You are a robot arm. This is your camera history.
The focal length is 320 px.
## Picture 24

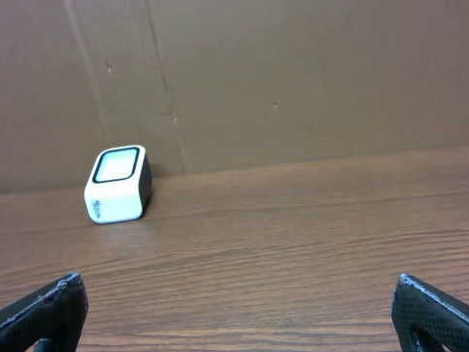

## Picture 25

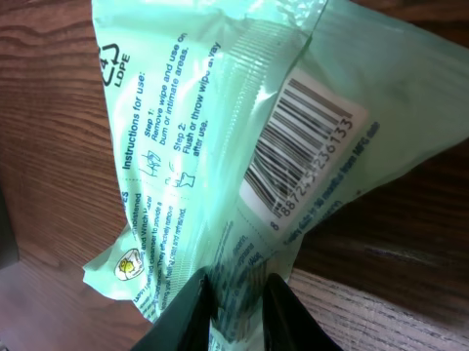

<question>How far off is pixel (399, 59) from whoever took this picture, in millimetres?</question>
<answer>About 70 millimeters</answer>
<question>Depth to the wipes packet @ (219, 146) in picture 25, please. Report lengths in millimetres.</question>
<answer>About 89 millimeters</answer>
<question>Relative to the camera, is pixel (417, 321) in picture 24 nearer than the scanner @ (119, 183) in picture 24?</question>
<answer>Yes</answer>
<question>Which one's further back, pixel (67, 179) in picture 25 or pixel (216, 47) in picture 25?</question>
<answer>Pixel (67, 179) in picture 25</answer>
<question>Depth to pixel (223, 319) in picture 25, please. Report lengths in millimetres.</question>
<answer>About 94 millimeters</answer>
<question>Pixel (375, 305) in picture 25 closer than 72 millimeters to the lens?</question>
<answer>No</answer>
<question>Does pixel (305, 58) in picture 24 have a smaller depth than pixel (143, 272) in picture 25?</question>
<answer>No</answer>
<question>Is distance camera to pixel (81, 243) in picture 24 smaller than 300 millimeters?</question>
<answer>No</answer>
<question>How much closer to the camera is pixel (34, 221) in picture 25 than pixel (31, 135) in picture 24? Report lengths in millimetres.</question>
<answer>423 millimeters</answer>
